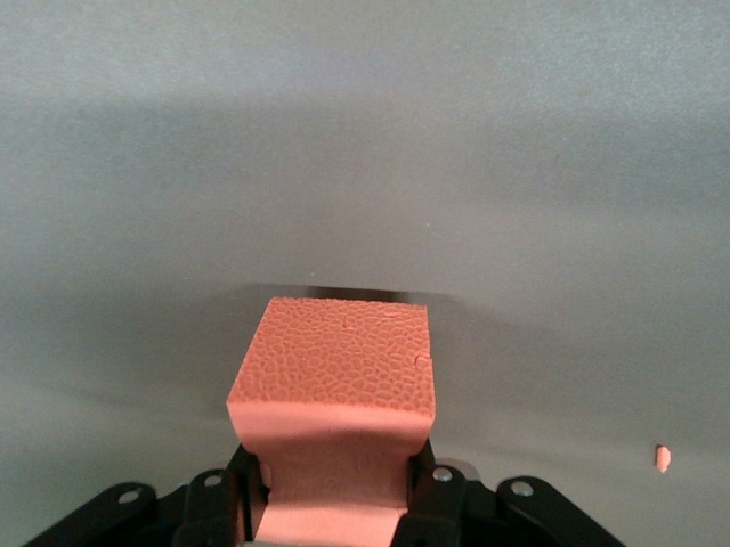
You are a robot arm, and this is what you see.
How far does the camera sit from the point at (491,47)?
It's about 15.5 cm away.

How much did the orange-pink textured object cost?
Can't tell from the photo.

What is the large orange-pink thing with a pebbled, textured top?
A foam-like block

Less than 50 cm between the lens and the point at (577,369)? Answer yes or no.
yes

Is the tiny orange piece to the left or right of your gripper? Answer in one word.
Right

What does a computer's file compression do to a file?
Makes it take less space

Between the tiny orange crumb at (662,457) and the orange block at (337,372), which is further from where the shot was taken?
The tiny orange crumb, it's more distant.

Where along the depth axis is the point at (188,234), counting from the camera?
I'd say 19.3 cm.

